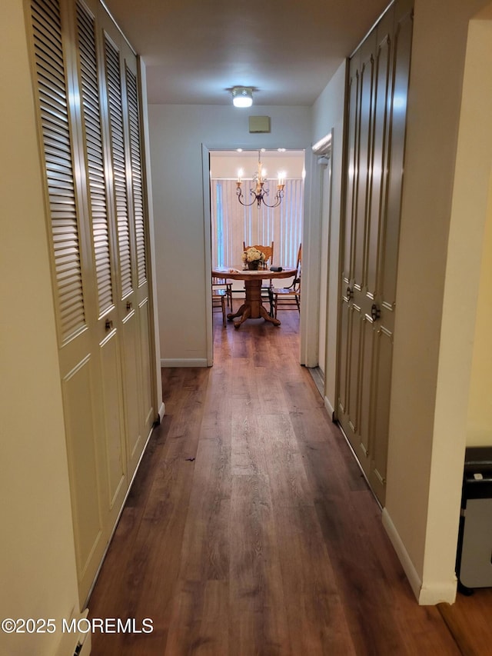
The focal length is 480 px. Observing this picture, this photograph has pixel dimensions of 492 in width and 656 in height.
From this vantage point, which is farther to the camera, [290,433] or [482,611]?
[290,433]

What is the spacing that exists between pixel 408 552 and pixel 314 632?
20.7 inches

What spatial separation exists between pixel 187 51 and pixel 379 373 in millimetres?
2152

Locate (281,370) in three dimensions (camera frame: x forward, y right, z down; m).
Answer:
(4.66, 0.35, 0.41)

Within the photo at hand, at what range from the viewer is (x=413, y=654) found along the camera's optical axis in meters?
1.64

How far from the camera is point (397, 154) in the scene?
210cm

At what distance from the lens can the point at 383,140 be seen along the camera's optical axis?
2320mm

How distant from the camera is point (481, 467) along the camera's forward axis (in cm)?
184

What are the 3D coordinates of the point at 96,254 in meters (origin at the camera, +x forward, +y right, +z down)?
(2.00, -0.62, -0.30)

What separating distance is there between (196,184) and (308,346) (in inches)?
74.1

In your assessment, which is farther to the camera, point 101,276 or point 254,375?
point 254,375

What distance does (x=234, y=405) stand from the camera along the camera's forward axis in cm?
382

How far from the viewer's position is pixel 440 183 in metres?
1.63

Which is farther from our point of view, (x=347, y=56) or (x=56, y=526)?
(x=347, y=56)

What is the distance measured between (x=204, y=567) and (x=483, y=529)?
1.14m

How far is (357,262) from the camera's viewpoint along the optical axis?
286 cm

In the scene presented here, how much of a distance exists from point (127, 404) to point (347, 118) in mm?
2200

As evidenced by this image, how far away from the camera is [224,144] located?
4.41 m

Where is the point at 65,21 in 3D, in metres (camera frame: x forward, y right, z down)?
(1.63, -0.61, -1.04)

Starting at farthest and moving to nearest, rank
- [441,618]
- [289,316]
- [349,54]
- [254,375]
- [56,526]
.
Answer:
1. [289,316]
2. [254,375]
3. [349,54]
4. [441,618]
5. [56,526]

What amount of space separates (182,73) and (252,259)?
3.21 meters

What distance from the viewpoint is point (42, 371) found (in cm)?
136

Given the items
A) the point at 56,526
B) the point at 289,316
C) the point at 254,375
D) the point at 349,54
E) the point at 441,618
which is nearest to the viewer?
the point at 56,526
